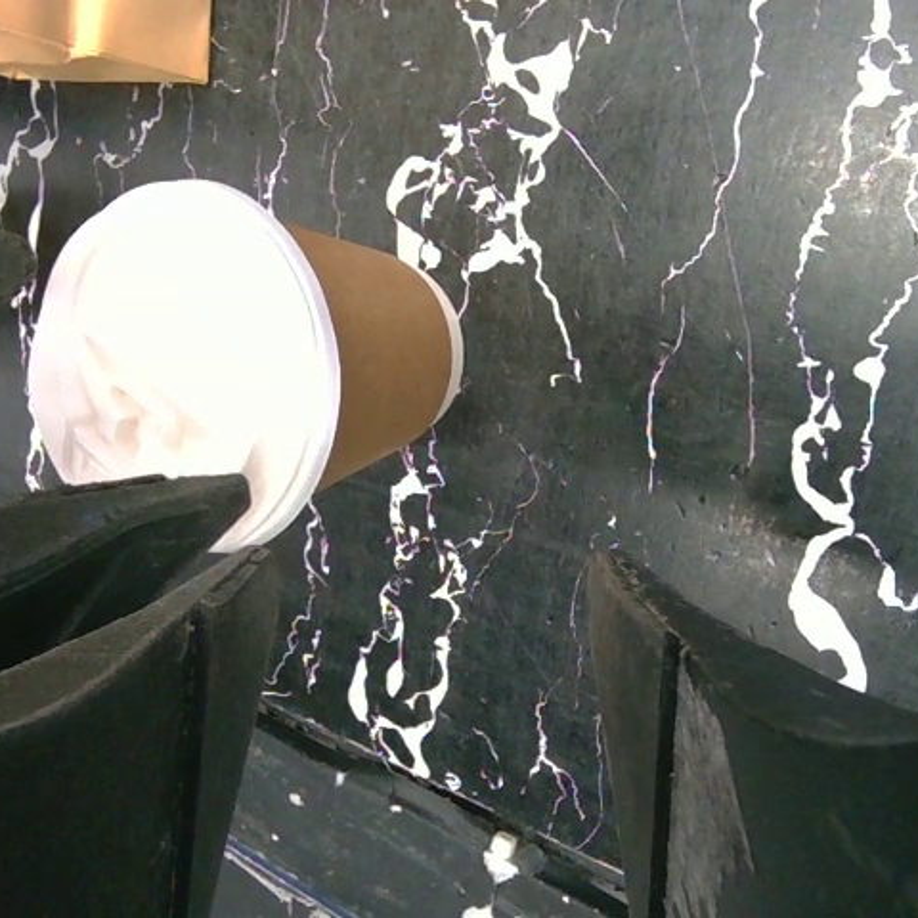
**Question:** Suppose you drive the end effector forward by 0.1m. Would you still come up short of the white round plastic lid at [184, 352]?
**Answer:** nope

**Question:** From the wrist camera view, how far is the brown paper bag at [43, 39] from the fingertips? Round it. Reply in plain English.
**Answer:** Around 0.21m to the brown paper bag.

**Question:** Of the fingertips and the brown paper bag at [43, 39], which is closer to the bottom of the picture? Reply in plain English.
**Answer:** The fingertips are nearer the bottom of the picture than the brown paper bag at [43, 39].

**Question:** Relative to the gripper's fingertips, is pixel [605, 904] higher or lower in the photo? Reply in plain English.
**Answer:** In the photo, pixel [605, 904] appears lower than the gripper's fingertips.

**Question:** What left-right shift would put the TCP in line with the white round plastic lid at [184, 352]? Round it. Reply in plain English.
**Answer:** That's 0.06m to the left.

